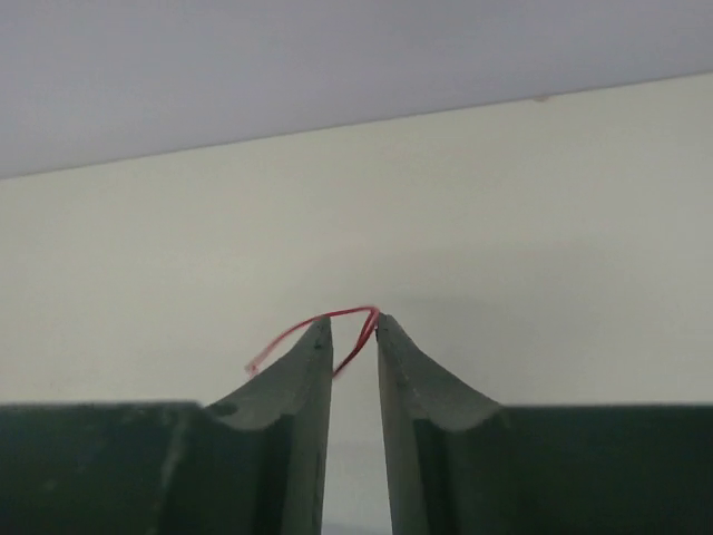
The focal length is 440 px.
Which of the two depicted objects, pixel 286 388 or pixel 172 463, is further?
pixel 286 388

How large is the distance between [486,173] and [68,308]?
41.1 centimetres

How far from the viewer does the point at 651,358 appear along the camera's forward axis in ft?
0.850

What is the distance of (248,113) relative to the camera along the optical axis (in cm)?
36.4

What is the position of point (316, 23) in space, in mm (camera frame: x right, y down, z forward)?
(-26, -156, 270)

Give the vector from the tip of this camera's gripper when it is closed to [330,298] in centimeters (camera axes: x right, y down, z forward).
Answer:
(-2.0, 0.2, 18.8)

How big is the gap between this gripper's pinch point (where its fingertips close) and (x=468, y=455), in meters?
0.107

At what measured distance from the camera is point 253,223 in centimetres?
37.9

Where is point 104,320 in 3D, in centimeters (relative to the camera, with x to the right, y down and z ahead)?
(-24.0, 4.5, 40.7)

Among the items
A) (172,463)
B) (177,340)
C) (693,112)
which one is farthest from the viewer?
(177,340)

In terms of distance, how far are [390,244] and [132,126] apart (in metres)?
0.262

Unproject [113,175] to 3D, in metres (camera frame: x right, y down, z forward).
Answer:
(-0.258, -0.103, 0.454)

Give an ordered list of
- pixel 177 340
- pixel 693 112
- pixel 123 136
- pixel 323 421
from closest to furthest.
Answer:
1. pixel 323 421
2. pixel 693 112
3. pixel 177 340
4. pixel 123 136

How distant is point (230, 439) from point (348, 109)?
1.132ft

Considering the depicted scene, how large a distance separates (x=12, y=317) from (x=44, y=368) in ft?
0.263

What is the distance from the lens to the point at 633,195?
0.285 metres

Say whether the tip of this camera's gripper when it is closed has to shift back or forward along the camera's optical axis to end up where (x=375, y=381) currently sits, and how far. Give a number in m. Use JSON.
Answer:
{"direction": "forward", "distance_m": 0.159}

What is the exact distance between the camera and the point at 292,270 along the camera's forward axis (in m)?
0.354

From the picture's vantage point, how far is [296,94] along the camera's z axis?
1.104 feet

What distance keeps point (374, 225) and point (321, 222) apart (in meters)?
0.047

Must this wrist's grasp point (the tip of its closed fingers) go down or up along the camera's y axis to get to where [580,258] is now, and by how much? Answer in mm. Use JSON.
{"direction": "up", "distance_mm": 28}

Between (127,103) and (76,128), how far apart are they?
0.265ft

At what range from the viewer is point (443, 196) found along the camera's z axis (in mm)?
328

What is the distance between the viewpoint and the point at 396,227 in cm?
33.4

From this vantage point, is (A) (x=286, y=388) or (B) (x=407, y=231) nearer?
(A) (x=286, y=388)

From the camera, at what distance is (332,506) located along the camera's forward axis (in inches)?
11.67

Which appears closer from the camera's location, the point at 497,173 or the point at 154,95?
the point at 497,173
